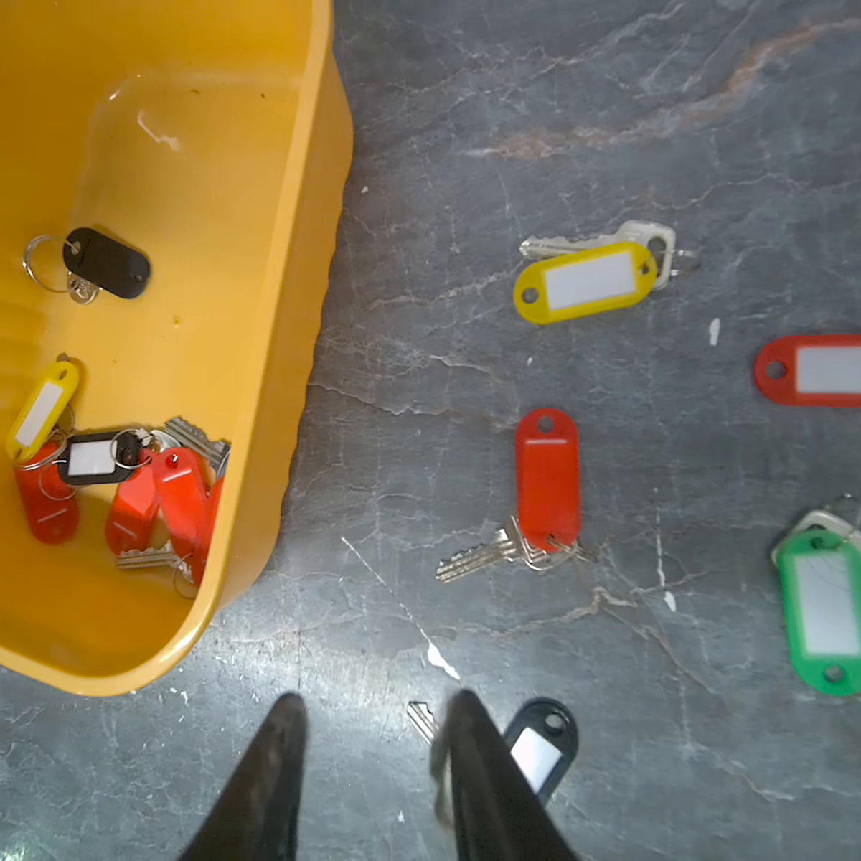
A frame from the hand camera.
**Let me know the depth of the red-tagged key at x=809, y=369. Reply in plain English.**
160 mm or so.

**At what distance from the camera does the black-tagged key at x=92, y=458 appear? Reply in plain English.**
Somewhere near 223 mm.

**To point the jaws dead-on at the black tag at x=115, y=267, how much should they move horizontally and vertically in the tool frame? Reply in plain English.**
Shift 126 mm left and 49 mm up.

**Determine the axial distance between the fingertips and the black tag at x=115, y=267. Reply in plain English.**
173 mm in the pointing direction.

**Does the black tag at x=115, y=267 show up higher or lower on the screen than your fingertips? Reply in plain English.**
In the picture, the black tag at x=115, y=267 appears higher than the fingertips.

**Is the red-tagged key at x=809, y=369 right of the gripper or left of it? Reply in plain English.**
Right, that's it.

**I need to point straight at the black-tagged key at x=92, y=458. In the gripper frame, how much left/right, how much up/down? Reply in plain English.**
Shift 134 mm left and 24 mm down.

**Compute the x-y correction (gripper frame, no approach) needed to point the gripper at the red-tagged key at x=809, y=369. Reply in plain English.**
Go 143 mm right and 32 mm up.

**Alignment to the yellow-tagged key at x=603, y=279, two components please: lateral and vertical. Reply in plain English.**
Roughly 81 mm right and 54 mm up.

